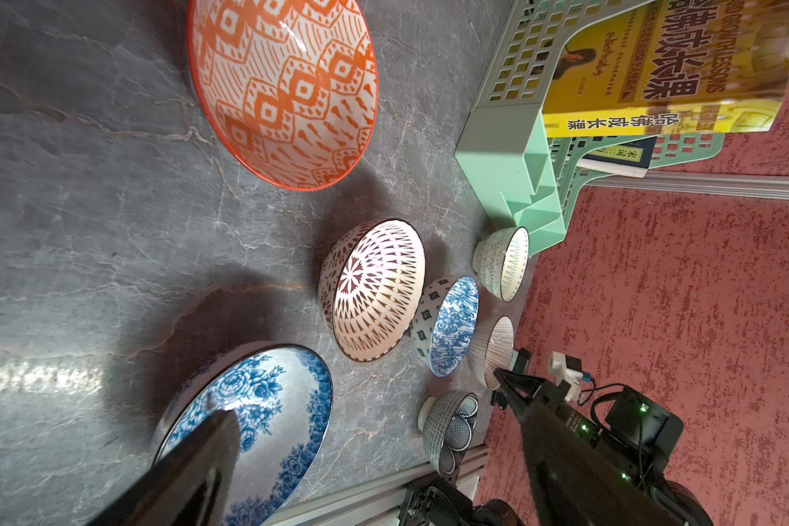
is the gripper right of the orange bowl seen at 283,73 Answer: yes
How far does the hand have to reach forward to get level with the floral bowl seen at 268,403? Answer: I'd say 10.4 cm.
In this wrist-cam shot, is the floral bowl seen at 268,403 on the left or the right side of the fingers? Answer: Left, no doubt.
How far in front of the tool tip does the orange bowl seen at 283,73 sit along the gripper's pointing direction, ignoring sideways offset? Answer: 17.5 cm ahead.
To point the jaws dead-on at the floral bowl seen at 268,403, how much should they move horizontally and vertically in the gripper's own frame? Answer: Move the gripper 8.5 cm left and 12.5 cm down.
